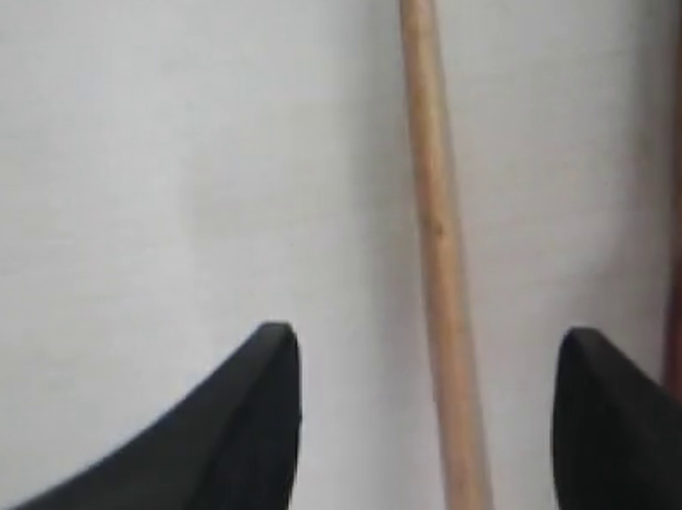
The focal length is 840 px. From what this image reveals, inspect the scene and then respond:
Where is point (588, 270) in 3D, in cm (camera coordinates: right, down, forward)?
(4.7, 0.3, 16.0)

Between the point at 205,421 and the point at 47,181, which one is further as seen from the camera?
the point at 47,181

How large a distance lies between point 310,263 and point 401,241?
0.018 metres

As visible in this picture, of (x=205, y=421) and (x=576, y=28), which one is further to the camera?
(x=576, y=28)

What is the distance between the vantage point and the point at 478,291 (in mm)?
164

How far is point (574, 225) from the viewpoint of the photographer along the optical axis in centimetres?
15.8

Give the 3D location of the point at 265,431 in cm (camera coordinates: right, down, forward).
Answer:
(-0.8, 2.0, 10.0)

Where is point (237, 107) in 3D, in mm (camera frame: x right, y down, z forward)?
(-19, -27, 157)

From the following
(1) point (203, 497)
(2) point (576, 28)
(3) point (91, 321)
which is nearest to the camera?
(1) point (203, 497)

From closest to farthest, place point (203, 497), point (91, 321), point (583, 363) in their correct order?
1. point (203, 497)
2. point (583, 363)
3. point (91, 321)

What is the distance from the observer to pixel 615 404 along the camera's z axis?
93mm

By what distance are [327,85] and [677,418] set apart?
8.9 cm

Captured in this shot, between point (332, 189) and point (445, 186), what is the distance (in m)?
0.022

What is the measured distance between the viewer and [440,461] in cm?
17.6

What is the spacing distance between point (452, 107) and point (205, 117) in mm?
46

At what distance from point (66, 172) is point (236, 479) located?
9.4 cm

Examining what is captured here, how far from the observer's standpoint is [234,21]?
0.152 meters

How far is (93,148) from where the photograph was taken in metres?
0.162

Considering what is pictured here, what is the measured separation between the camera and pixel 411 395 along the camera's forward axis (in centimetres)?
17.2

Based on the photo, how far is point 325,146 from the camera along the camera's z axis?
6.21 inches

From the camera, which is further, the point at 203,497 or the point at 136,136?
the point at 136,136

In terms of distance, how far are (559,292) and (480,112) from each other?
0.038 meters

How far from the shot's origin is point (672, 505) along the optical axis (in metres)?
0.074
